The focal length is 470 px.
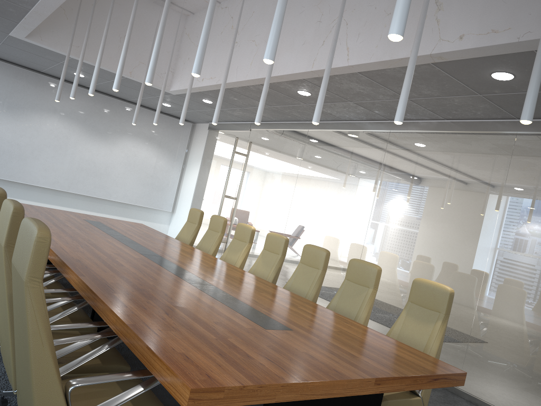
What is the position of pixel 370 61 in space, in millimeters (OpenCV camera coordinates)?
(1067, -1515, 5021)

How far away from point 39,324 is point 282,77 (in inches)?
194

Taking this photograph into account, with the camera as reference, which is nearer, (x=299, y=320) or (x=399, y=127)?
(x=299, y=320)

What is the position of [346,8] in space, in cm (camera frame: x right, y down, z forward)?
(89, -228, 549)

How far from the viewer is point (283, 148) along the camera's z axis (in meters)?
9.53

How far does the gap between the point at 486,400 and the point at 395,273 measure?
1999mm

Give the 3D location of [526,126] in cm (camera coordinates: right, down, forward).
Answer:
(313, -93, 573)

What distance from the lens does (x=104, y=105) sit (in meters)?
11.4

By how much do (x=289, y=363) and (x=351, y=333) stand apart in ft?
4.08

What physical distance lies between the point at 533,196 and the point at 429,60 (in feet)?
7.41

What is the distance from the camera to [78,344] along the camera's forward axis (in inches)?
121

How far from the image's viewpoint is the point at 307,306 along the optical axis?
14.8 feet

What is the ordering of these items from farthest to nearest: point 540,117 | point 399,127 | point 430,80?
point 399,127
point 540,117
point 430,80

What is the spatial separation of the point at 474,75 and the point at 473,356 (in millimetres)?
3348

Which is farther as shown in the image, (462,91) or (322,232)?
(322,232)

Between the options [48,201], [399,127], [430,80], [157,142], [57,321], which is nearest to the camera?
[57,321]

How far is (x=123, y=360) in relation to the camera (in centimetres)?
334

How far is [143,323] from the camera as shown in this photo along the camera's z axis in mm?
2803

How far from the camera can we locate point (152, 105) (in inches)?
455

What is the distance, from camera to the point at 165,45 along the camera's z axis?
900 centimetres

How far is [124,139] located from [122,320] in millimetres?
9703

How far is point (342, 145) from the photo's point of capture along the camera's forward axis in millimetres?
8234

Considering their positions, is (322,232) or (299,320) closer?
(299,320)
